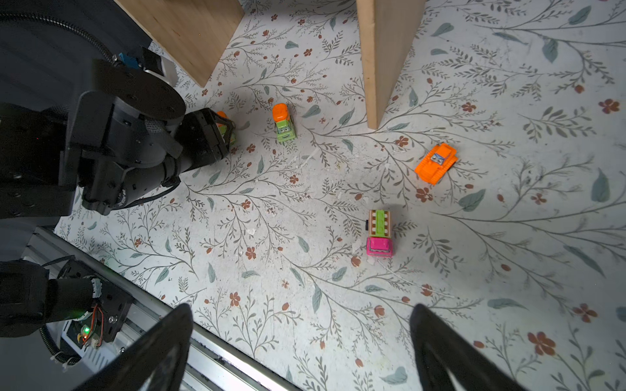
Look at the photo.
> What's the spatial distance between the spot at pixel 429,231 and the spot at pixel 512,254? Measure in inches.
3 in
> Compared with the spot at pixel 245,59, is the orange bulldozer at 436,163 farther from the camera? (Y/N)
N
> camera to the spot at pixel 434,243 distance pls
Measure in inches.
10 in
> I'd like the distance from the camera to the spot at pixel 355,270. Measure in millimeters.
276 mm
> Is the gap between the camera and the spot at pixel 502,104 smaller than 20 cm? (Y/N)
N
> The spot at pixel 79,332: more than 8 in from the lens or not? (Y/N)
Y
